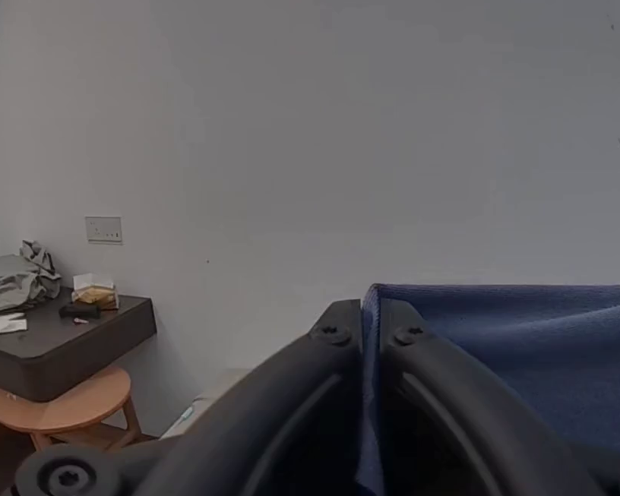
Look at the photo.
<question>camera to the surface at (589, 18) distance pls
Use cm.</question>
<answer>approximately 99.6 cm</answer>
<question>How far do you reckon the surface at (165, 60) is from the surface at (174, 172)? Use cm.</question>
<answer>approximately 38.8 cm</answer>
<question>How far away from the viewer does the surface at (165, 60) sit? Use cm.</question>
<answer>approximately 135.3 cm</answer>
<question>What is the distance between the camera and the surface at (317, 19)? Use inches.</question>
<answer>approximately 47.3 in</answer>
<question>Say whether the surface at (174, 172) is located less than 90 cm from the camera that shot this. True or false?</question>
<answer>false</answer>
